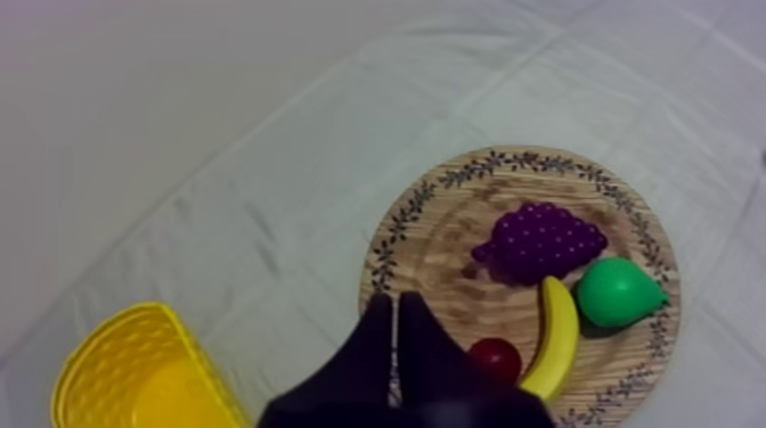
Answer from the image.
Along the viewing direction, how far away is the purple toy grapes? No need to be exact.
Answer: 39 cm
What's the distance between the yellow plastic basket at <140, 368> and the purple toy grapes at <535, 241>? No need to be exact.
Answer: 44 cm
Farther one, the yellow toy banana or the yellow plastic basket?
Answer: The yellow plastic basket
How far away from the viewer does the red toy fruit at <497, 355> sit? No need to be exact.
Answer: 35 cm
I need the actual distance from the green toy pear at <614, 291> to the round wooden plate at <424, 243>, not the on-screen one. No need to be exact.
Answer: 20 cm
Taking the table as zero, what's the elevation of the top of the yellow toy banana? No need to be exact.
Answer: 4 cm
